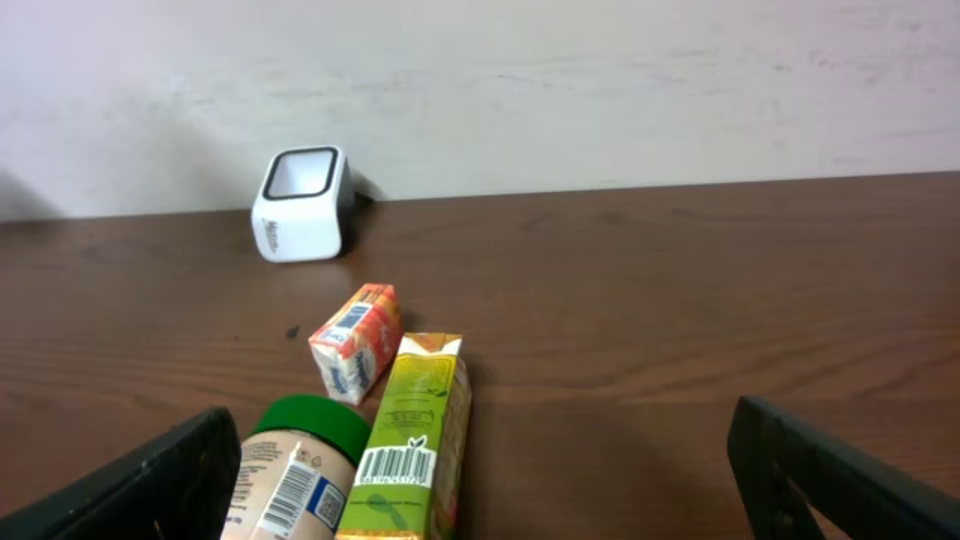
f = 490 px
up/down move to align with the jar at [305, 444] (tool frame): down by 9.6 centimetres
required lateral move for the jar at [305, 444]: left
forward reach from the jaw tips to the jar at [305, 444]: 9.8 centimetres
